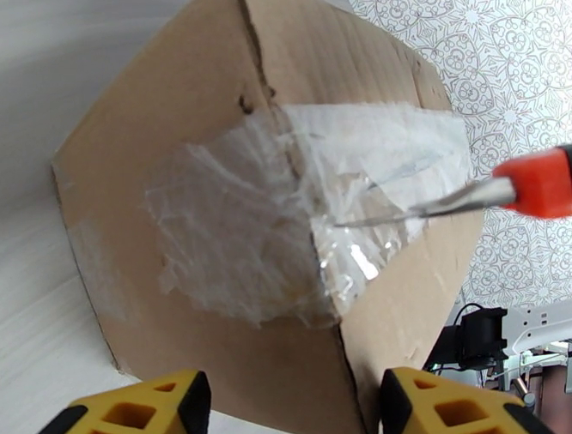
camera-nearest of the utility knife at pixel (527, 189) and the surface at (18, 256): the utility knife at pixel (527, 189)
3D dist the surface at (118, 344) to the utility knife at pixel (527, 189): 7.4 inches
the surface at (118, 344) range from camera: 6.6 inches
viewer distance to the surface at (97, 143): 4.9 inches
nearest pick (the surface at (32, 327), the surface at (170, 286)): the surface at (170, 286)
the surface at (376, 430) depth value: 3.3 inches
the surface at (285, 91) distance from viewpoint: 3.1 inches
